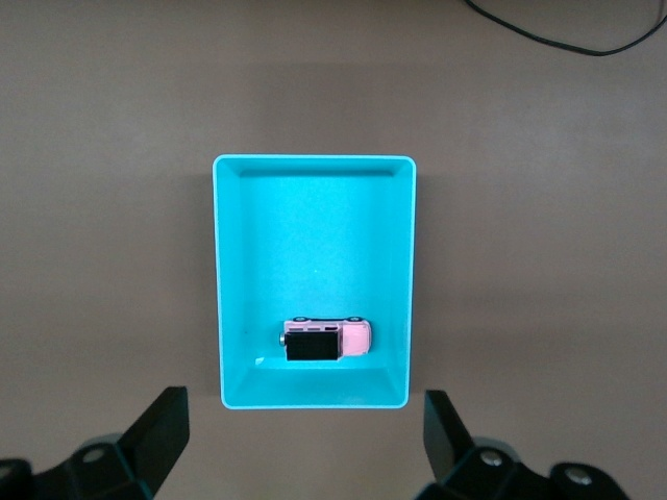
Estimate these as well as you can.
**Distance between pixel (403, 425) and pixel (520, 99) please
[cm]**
49.9 centimetres

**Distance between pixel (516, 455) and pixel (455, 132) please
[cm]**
49.3 centimetres

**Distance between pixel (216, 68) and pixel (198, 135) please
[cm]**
9.4 centimetres

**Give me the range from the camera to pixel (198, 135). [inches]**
21.8 inches

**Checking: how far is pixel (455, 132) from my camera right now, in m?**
0.555 metres

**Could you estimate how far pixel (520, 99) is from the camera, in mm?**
550 millimetres

